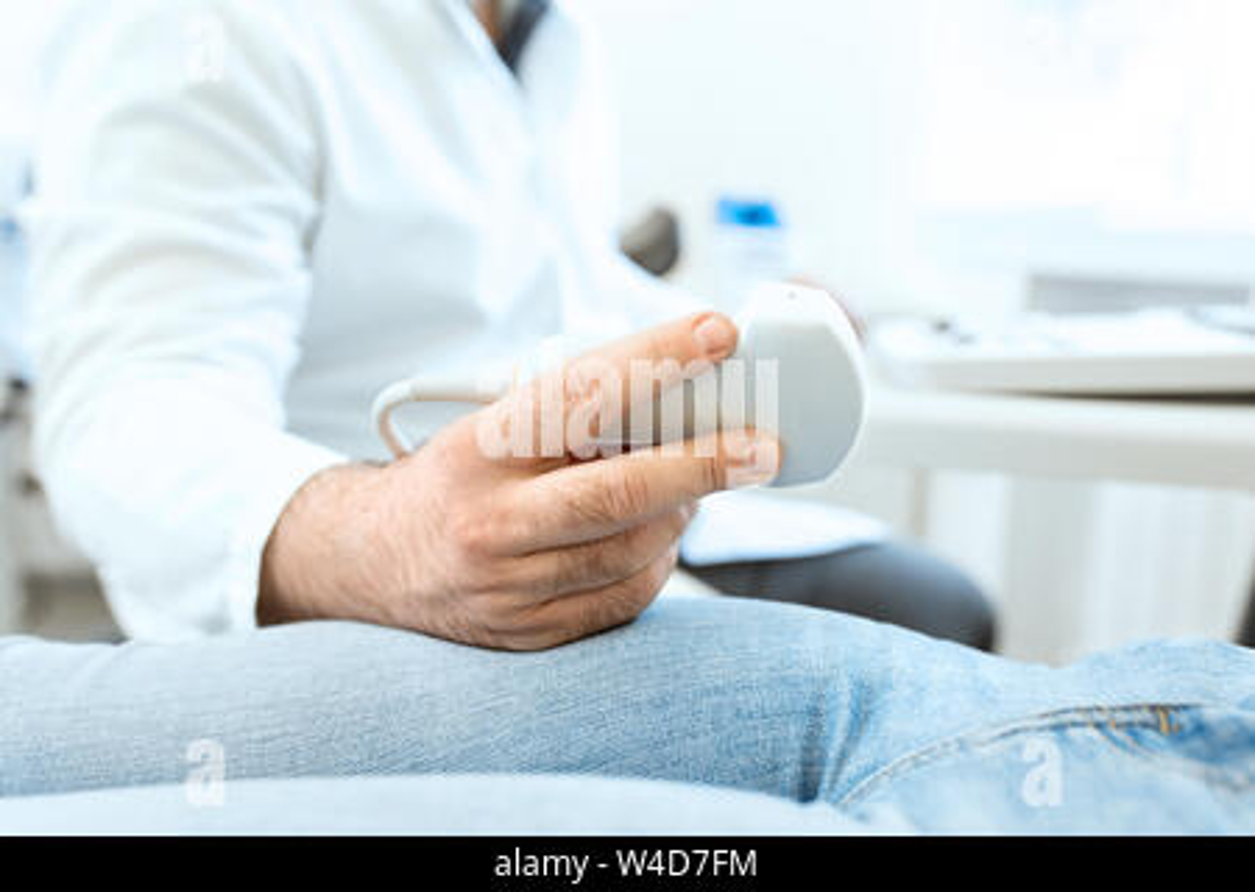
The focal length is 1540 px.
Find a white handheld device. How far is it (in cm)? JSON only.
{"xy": [765, 380], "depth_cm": 53.1}
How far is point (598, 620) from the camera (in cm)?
57.4
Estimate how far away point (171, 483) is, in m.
0.661
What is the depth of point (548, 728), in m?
0.528
